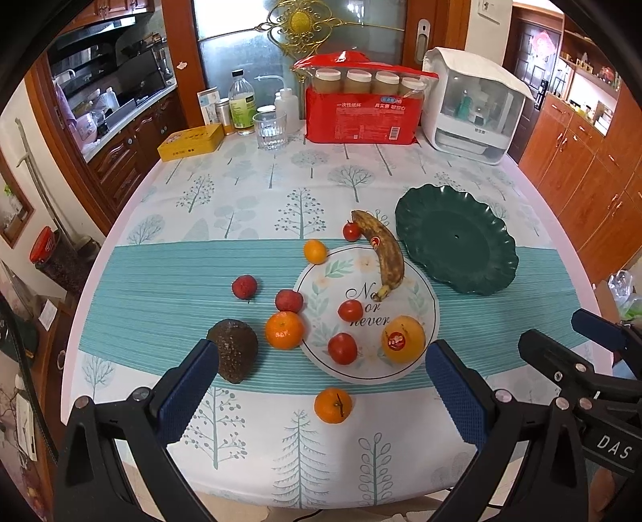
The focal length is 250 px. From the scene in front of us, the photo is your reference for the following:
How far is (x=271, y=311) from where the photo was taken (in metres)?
0.32

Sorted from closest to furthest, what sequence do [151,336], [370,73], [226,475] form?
[226,475]
[151,336]
[370,73]

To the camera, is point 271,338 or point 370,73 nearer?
point 271,338

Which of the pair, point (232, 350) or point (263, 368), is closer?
point (232, 350)

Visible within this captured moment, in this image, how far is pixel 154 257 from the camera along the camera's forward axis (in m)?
0.37

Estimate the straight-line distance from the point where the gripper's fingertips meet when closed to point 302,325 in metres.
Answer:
0.16

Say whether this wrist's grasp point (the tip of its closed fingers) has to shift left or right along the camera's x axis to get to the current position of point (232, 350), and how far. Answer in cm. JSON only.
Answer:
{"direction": "left", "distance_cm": 8.9}

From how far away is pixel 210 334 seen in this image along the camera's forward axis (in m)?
0.24

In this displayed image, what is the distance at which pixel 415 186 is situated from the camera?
0.46 m

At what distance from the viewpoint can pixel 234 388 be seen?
260mm

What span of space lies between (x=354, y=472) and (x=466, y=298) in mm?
283

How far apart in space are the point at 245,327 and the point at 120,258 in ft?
1.12

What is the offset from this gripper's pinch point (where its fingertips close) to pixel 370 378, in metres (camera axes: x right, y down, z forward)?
(0.061, 0.091, 0.138)

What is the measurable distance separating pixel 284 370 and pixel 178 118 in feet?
7.48

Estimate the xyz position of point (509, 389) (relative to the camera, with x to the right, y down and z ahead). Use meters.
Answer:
(0.268, 0.165, 0.241)

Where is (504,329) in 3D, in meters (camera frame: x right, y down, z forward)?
(0.282, 0.087, 0.291)

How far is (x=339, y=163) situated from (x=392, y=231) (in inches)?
8.52

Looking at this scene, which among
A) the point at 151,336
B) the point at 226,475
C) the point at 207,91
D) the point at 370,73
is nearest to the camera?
the point at 226,475

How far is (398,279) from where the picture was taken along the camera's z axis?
31.9 centimetres

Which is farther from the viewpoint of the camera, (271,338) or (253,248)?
(253,248)

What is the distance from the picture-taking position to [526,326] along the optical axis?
0.949ft

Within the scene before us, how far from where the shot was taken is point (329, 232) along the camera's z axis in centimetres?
39.1

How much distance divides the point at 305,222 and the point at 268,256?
0.289ft

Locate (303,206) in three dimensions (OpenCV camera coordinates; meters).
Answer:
(-0.028, -0.116, 0.426)

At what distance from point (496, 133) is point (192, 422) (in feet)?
2.83

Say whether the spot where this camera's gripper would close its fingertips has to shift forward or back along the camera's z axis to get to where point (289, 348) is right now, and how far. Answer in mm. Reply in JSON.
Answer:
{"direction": "forward", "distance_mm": 141}

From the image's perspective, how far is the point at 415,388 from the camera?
0.848 feet
